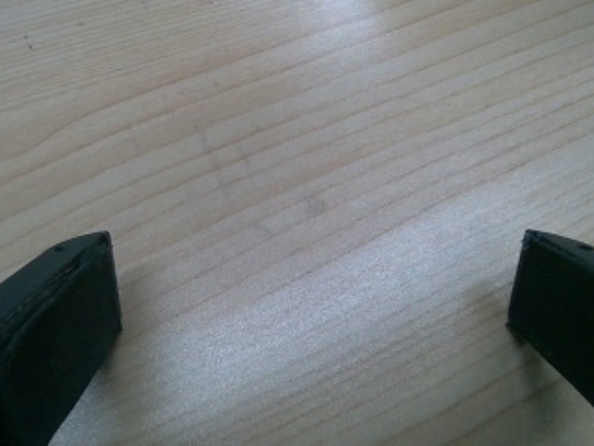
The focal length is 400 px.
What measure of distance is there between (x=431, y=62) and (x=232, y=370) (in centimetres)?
11.6

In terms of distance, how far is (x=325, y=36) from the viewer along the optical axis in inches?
5.57

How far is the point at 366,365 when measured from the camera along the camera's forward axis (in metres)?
0.094

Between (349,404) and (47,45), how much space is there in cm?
14.9

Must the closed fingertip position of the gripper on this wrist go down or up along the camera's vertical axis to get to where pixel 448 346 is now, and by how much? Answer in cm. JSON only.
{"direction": "down", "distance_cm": 2.1}

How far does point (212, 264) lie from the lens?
4.04 inches

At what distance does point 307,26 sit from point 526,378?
12.5 cm

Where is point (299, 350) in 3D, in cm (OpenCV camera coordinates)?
(0.0, 3.0, 9.4)

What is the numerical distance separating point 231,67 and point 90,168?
0.056 meters

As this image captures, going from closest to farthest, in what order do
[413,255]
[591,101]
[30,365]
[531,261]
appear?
[30,365] → [531,261] → [413,255] → [591,101]

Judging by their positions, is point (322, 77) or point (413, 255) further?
point (322, 77)

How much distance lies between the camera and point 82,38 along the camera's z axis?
5.39 inches

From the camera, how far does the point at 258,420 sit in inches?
3.43

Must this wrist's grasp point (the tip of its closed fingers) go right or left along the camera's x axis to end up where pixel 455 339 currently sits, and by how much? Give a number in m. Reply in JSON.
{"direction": "right", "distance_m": 0.035}

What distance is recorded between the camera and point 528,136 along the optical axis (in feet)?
0.411

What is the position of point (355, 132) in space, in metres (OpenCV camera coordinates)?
(0.017, -0.027, 0.123)

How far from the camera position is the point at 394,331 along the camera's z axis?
0.097m

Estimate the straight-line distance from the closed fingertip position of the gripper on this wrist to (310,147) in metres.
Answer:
0.031

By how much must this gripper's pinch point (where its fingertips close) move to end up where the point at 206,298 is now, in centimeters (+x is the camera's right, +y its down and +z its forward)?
(-2.5, 1.1, -1.5)

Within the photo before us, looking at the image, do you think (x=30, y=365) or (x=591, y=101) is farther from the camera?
(x=591, y=101)

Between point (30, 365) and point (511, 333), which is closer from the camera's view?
point (30, 365)

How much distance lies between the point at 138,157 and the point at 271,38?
0.064 metres

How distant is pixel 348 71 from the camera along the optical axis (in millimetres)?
134

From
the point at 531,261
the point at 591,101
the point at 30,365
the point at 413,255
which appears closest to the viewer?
the point at 30,365

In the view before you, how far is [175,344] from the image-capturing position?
9.3 cm

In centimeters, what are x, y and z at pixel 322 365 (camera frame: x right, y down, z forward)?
(0.6, 3.3, 9.3)
